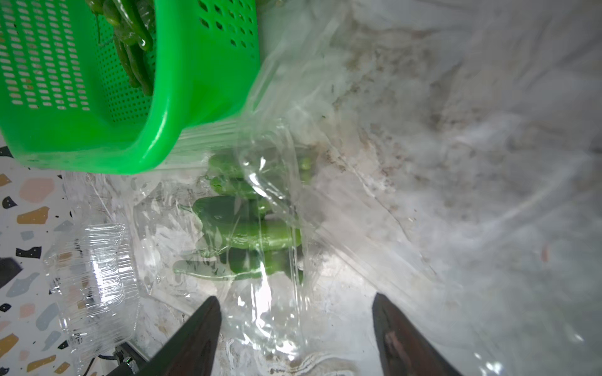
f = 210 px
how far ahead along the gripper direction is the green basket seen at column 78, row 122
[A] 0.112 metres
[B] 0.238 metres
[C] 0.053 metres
B
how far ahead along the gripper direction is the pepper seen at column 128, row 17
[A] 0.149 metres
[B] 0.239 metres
A
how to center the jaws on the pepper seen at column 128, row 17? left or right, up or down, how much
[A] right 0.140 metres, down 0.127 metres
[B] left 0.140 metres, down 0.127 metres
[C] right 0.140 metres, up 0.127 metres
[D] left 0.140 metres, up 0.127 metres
D
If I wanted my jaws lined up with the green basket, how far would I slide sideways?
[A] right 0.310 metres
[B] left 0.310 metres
B
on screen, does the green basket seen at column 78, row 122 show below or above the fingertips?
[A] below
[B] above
B
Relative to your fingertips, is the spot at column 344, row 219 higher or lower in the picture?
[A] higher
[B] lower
A
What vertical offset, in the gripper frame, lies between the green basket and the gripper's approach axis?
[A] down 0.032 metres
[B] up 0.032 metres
B
